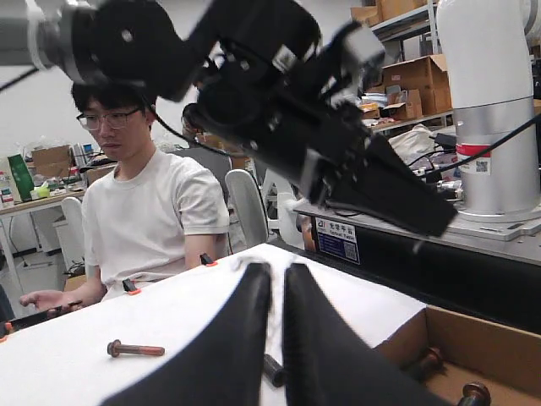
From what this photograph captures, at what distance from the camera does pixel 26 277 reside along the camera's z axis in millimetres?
3328

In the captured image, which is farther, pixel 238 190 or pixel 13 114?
pixel 13 114

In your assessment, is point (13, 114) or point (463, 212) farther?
point (13, 114)

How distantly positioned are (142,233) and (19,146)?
3157 mm

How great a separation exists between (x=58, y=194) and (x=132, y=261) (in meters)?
1.861

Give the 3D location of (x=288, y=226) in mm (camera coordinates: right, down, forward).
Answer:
(63, 196, 1962)

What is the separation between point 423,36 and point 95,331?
224.59 inches

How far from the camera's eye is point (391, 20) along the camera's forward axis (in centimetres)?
450.2

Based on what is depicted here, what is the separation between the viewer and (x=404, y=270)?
587 millimetres

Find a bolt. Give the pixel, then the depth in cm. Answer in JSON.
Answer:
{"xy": [135, 348], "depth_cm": 49.1}

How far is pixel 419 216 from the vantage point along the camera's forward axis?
26.3 centimetres

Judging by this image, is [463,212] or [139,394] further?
[463,212]

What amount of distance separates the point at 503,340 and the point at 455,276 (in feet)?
0.601

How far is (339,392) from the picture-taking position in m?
0.061

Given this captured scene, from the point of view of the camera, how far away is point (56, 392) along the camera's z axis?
1.482ft

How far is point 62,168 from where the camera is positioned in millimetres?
3425

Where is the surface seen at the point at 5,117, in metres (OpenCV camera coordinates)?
(-2.254, -0.561, 3.468)

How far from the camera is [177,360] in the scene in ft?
0.228
